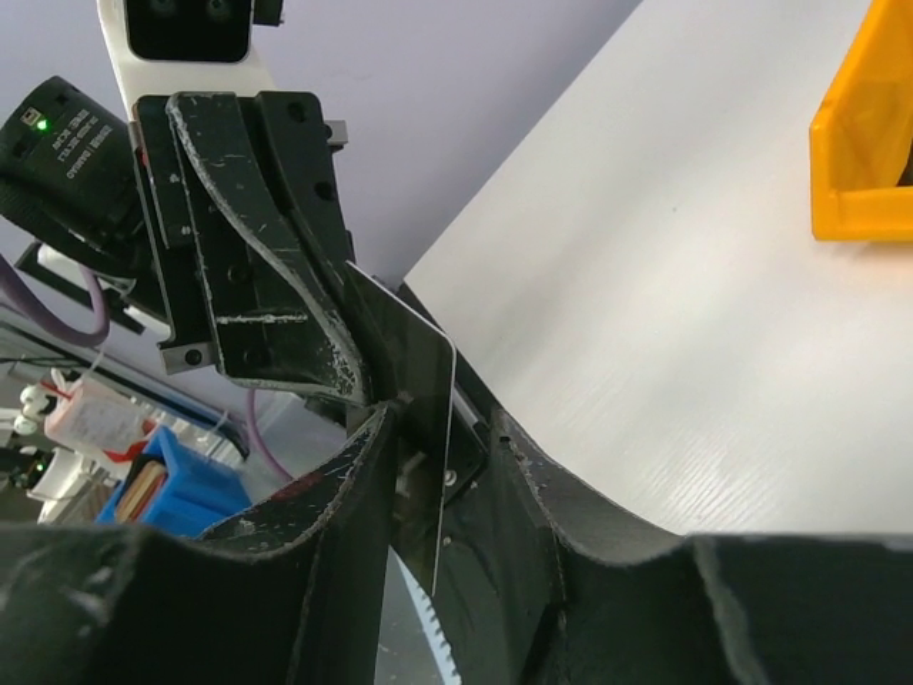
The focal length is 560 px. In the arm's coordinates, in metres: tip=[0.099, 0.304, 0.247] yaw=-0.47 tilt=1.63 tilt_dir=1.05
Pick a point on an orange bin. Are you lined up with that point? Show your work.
Orange bin: pixel (860, 132)
Going straight down, the gripper lands at: (442, 423)
Gap right in the image ≈ 0.169 m
Gap up in the image ≈ 0.225 m
Image right, in the arm's axes = (cos(yaw), sin(yaw)) = (cos(-0.47), sin(-0.47)) = (0.892, -0.453)
Image up, in the arm's axes = (-sin(yaw), cos(yaw)) = (0.453, 0.892)
Move = gap right · image right + gap up · image up = 0.169 · (0.892, -0.453) + 0.225 · (0.453, 0.892) = (0.253, 0.124) m
Target = tip + move = (0.099, 0.304) + (0.253, 0.124) = (0.352, 0.428) m
Distance to move = √(0.253² + 0.124²) = 0.282 m
Lined up (within 0.02 m)? 0.282 ≥ 0.02, so no
